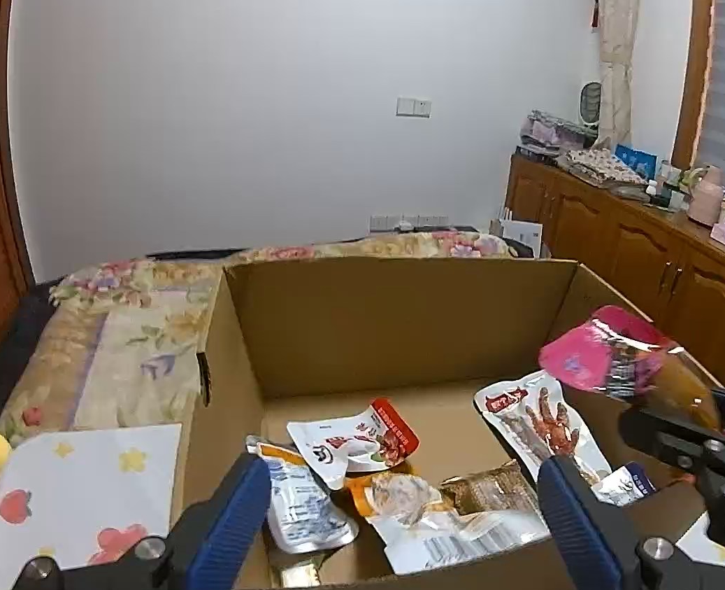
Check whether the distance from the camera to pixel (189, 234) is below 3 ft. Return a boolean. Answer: false
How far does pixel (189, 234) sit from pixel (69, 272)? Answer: roughly 2.3 ft
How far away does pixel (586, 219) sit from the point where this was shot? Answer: Around 5.4 ft.
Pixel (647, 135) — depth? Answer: Roughly 5.4 ft.
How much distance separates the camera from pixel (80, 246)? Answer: Close to 5.9 ft.
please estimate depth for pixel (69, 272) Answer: About 6.0 ft.
